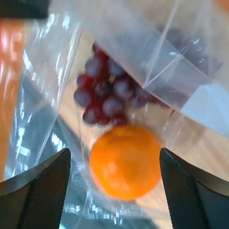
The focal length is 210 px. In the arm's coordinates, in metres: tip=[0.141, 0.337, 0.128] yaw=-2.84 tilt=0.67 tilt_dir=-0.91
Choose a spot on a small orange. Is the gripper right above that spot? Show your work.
Small orange: at (124, 161)
Going straight down, the gripper lands at: (132, 132)
Offset right in the picture ≈ -0.002 m
Offset up in the picture ≈ -0.023 m
Picture right, in the arm's axes = (cos(yaw), sin(yaw)) = (cos(-2.84), sin(-2.84)) = (-0.955, -0.297)
Picture up, in the arm's axes = (-sin(yaw), cos(yaw)) = (0.297, -0.955)
Move = offset right * picture right + offset up * picture up = -0.002 * (-0.955, -0.297) + (-0.023) * (0.297, -0.955) = (-0.005, 0.023) m
Target = tip + move = (0.141, 0.337) + (-0.005, 0.023) = (0.136, 0.360) m
Length of the move = sqrt((-0.005)^2 + 0.023^2) = 0.024 m
Lined up (within 0.02 m)? 0.024 >= 0.02, so no
